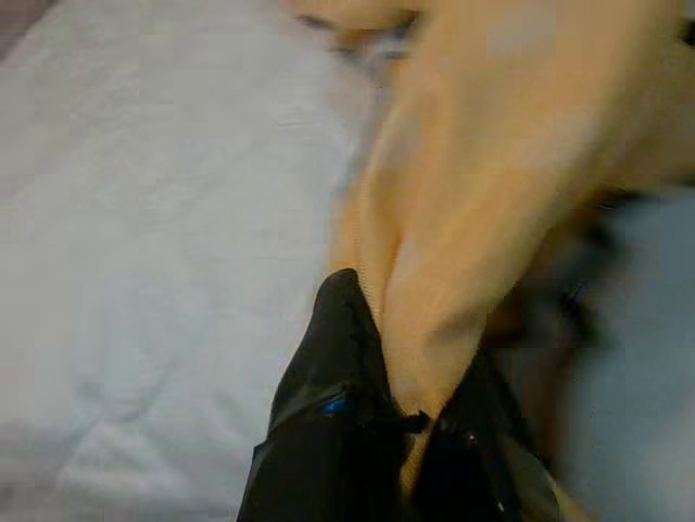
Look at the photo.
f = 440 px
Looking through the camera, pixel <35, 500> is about 26.0cm away.
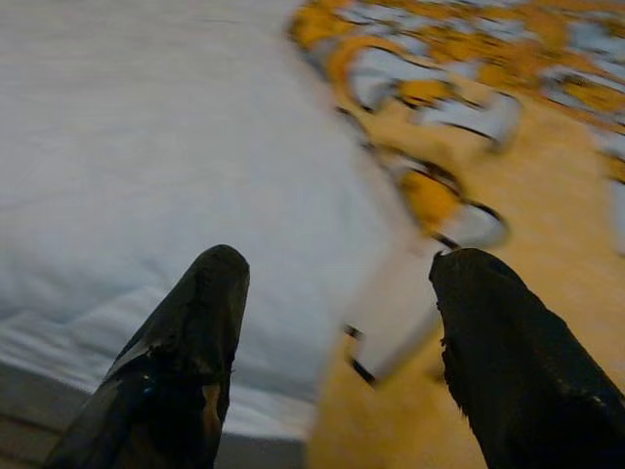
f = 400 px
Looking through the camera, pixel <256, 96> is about 51.7cm away.
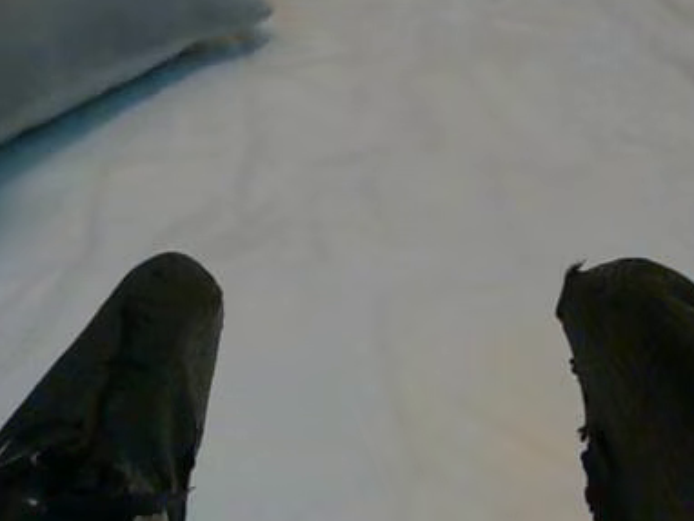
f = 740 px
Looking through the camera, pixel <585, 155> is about 43.6cm away.
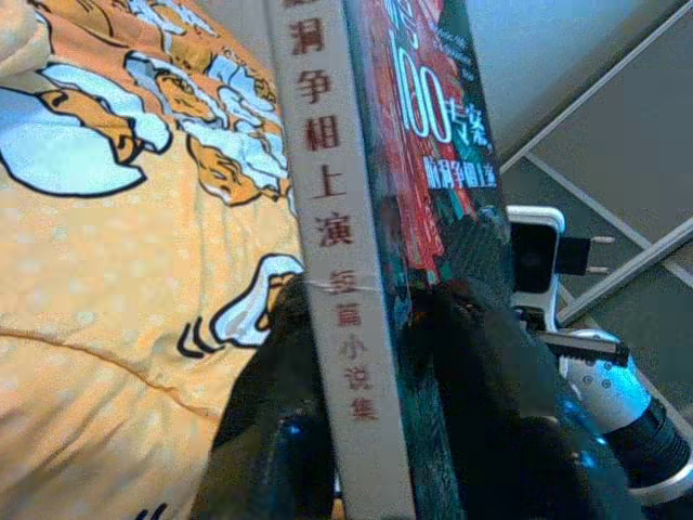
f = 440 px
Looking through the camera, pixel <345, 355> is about 6.4cm away.
